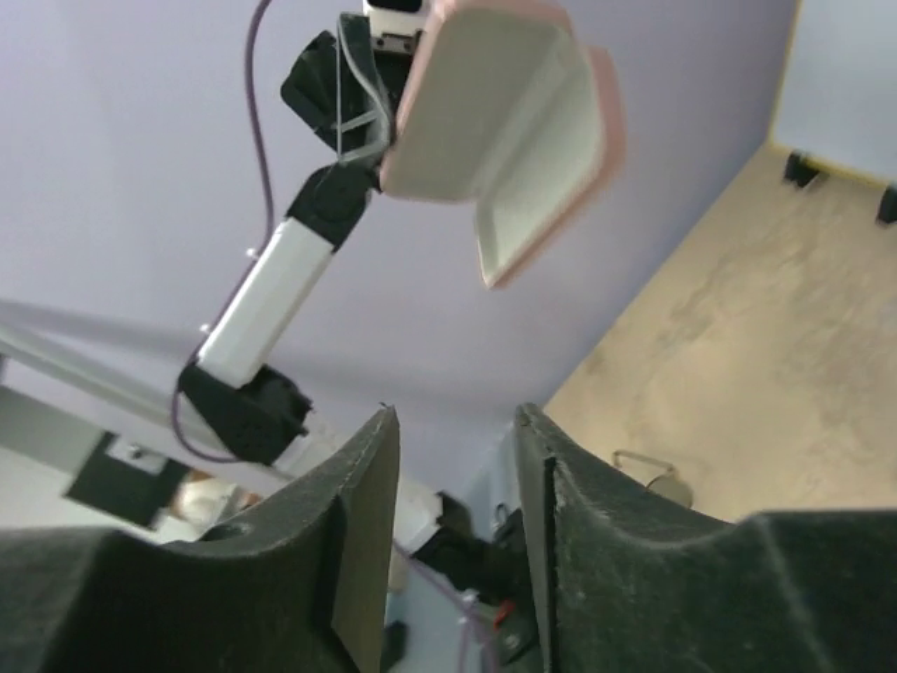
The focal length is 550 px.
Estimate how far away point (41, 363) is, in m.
0.88
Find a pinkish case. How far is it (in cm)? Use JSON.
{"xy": [512, 126], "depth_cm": 31.7}
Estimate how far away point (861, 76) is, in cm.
46.9
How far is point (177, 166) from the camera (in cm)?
75.5
